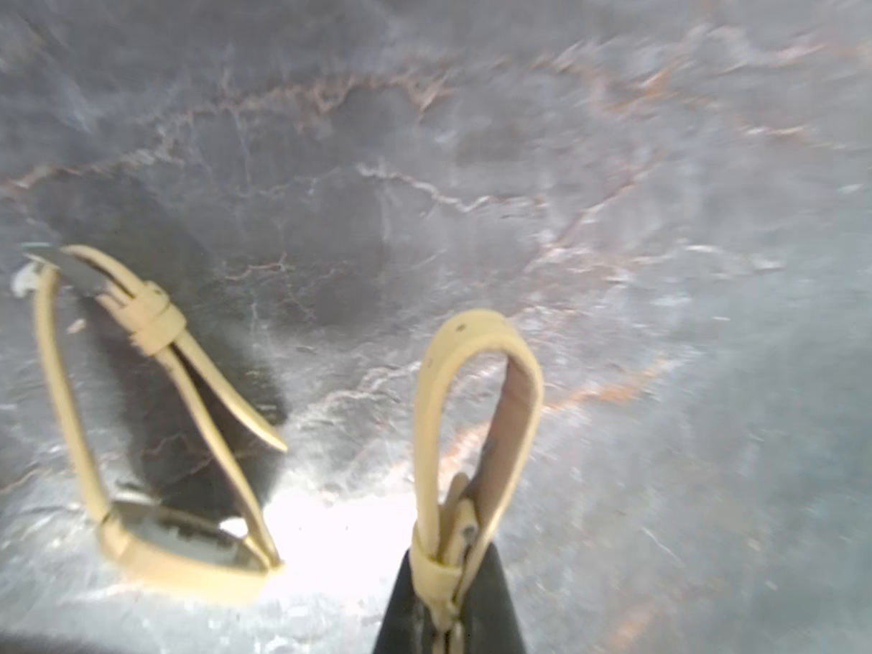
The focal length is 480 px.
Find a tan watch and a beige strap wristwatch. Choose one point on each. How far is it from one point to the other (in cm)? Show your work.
Tan watch: at (172, 551), depth ≈ 9.2 cm
Beige strap wristwatch: at (454, 530), depth ≈ 7.9 cm
Offset across the image ≈ 5.5 cm
Depth offset = 9.2 − 7.9 = 1.3 cm
Straight-line distance = √(offset across the image² + depth offset²) = √(5.5² + 1.3²) = 5.7 cm
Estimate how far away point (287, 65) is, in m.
0.108
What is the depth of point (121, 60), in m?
0.098
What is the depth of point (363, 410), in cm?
13.3
